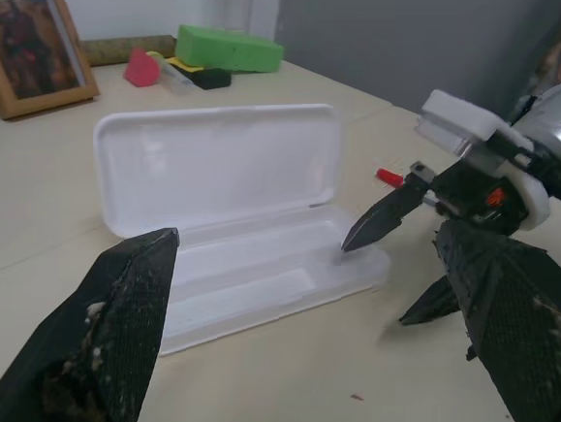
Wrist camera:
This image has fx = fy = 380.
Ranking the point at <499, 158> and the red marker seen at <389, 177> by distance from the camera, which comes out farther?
the red marker seen at <389, 177>
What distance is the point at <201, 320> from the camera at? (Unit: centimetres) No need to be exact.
25 cm
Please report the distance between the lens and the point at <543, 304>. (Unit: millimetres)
64 mm
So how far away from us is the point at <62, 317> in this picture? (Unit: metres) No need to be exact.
0.06 m
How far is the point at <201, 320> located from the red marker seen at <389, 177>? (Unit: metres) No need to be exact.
0.28 m
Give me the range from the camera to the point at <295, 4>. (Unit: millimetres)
883 mm
